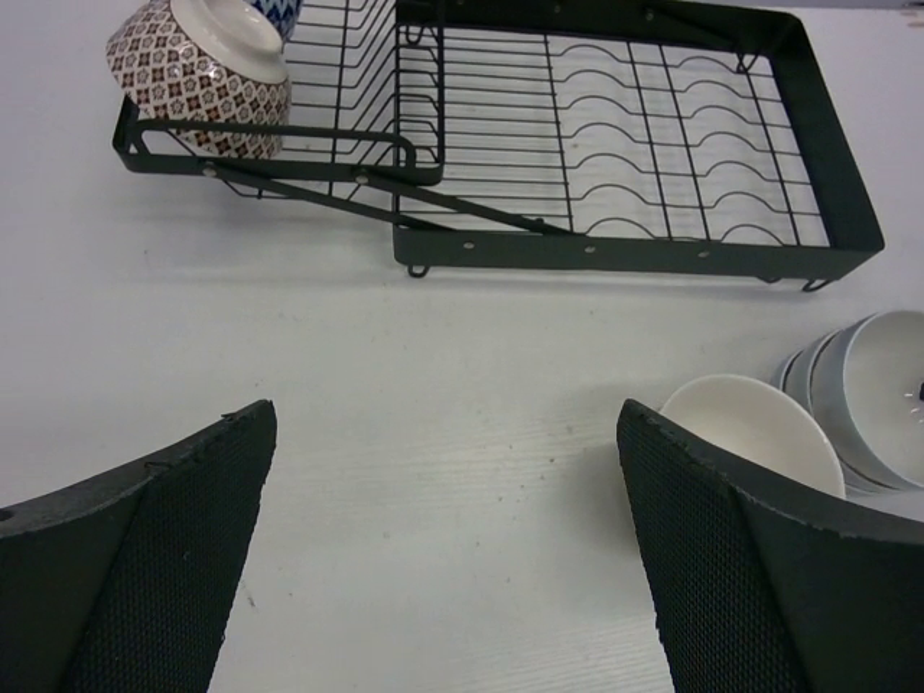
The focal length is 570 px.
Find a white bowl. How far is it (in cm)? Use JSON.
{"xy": [737, 412], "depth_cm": 36.8}
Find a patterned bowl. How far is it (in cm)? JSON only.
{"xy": [188, 58], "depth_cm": 32.0}
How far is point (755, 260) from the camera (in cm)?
46.7
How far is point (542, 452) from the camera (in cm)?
43.4
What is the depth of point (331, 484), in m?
0.41
